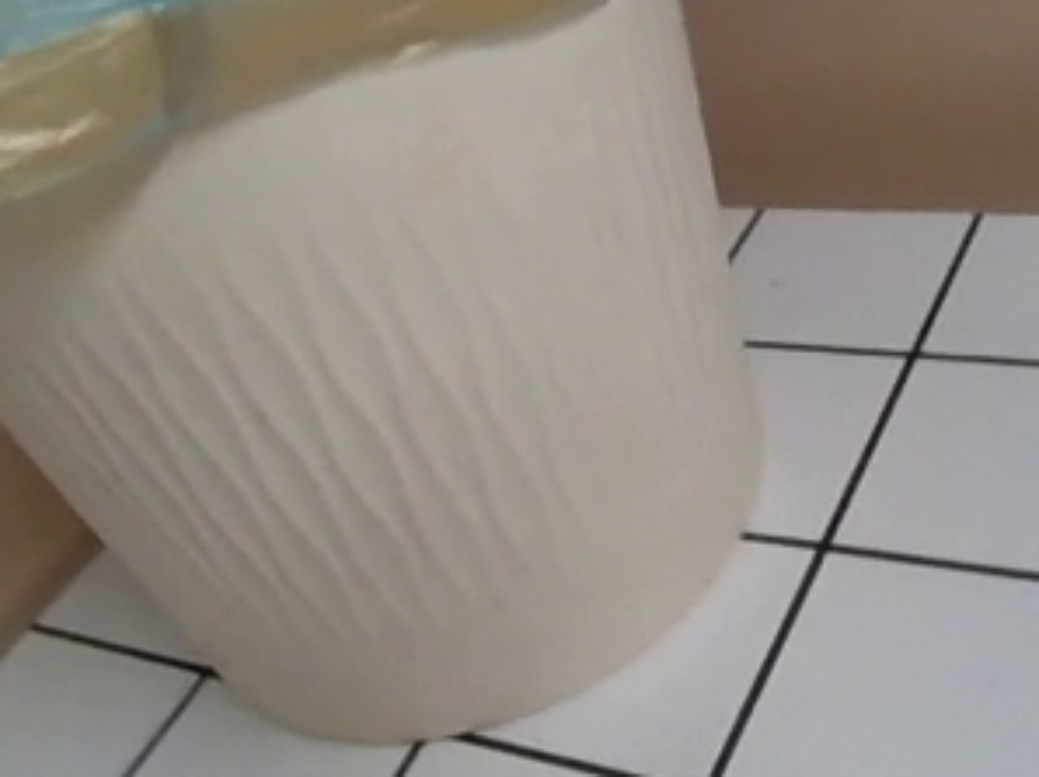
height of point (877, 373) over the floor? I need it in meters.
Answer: 0.00
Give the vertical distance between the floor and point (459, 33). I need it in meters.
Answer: 0.22
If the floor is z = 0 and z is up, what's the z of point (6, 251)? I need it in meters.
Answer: 0.21
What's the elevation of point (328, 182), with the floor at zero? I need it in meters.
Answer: 0.20
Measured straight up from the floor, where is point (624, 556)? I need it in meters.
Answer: 0.04
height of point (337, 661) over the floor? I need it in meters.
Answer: 0.05
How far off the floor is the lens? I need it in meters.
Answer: 0.33
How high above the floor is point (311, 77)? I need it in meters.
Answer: 0.22
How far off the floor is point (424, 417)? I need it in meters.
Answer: 0.13
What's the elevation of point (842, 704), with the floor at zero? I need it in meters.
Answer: 0.00
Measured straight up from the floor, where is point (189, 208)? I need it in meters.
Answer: 0.21
